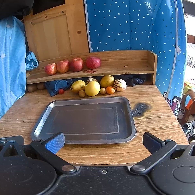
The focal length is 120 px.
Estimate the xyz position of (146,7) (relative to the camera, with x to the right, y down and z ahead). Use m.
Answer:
(0.208, -0.405, 0.392)

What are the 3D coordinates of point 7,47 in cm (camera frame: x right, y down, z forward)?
(-44.7, -25.3, 43.7)

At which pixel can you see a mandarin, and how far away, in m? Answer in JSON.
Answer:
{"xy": [110, 90], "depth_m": 0.465}

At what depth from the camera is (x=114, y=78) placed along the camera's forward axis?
0.531 m

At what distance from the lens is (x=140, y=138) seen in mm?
280

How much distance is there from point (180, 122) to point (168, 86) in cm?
79.4

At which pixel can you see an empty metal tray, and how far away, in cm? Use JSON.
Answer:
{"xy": [44, 117], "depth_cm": 38.8}

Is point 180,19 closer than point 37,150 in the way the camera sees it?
No

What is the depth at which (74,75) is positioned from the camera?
20.52 inches

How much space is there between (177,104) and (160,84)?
6.12 inches

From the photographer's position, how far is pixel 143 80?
50.6 cm

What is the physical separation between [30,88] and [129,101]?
1.657ft

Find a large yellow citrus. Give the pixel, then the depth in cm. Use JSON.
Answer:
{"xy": [92, 88], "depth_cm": 45.8}

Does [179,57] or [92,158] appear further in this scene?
[179,57]

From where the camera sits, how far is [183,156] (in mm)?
56

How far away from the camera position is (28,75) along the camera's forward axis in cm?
63.1

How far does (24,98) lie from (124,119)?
1.634 feet

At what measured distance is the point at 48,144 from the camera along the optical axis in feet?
0.300

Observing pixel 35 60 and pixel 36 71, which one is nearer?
pixel 35 60

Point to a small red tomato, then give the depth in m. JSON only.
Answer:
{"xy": [60, 91], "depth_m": 0.522}

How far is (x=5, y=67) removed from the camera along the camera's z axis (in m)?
0.451
